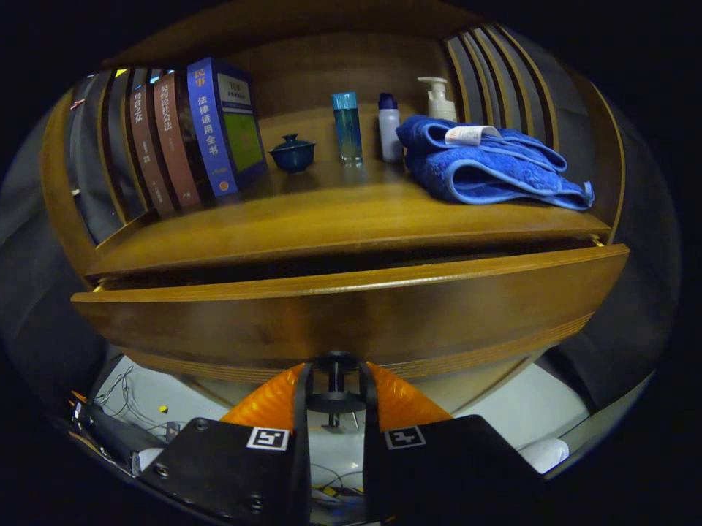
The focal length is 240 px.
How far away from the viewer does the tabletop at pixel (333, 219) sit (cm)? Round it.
15
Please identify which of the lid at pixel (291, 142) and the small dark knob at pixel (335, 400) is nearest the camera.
small dark knob
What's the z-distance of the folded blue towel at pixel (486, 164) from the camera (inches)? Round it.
5
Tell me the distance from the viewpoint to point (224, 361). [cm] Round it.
12
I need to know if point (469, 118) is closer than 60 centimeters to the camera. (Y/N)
Y
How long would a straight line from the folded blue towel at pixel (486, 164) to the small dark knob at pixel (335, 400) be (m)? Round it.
0.19
